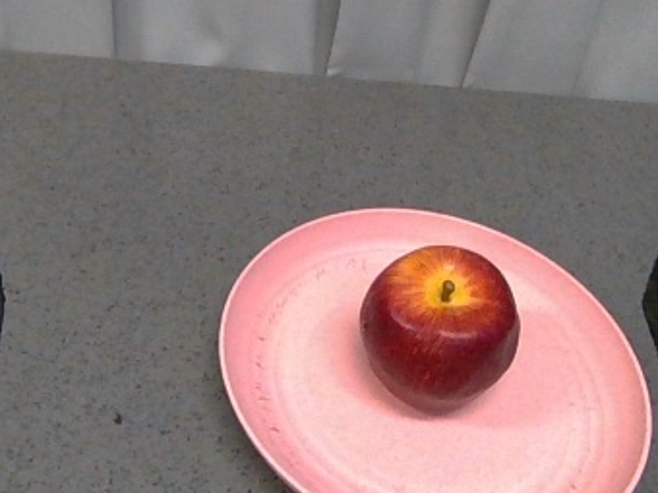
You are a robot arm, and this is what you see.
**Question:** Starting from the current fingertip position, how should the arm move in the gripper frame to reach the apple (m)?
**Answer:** 0.086 to the right, 0.200 down, 0.199 forward

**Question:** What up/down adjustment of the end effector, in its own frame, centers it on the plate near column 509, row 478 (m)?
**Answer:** 0.273 down

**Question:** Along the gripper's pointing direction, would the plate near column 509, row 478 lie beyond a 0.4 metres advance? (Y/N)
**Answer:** N.

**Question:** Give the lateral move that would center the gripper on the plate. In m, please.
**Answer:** 0.122 to the right

